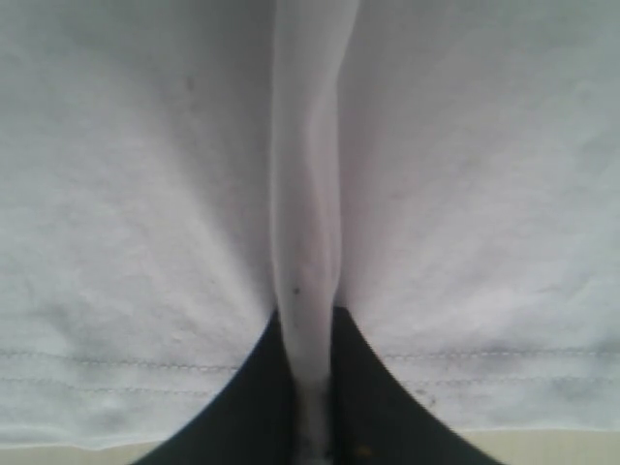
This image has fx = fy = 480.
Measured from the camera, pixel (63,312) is 5.2 inches away.
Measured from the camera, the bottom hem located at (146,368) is 5.6 inches away.
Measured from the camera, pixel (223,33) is 4.2 inches away.
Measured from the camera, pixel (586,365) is 5.3 inches away.
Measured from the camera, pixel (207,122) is 4.5 inches away.
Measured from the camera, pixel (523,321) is 5.1 inches away.
